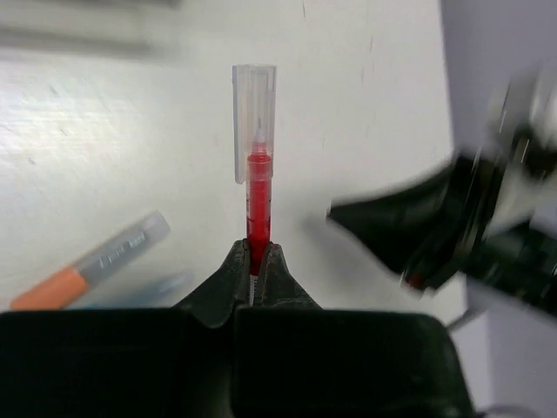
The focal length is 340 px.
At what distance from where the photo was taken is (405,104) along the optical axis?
18.54 inches

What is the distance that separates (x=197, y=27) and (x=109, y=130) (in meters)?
0.12

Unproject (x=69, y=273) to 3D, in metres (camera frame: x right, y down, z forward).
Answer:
(-0.143, 0.043, 0.240)

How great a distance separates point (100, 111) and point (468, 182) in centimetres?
27.0

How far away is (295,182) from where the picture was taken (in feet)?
1.20

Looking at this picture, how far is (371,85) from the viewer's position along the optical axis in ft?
1.41

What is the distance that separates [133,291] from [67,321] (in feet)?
0.87

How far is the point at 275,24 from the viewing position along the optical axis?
35.0cm

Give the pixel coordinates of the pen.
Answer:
(254, 170)

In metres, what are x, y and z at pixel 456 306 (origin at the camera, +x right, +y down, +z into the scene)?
(0.303, 0.155, 0.556)

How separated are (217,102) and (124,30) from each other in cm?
9.2

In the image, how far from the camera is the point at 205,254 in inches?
12.24

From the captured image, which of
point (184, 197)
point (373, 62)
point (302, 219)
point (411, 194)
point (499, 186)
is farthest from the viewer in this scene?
point (373, 62)

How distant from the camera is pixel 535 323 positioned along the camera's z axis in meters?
0.52

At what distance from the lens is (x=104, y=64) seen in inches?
10.34

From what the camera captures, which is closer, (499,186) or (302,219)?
(499,186)

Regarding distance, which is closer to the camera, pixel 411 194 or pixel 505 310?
pixel 411 194

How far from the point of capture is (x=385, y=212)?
260 millimetres
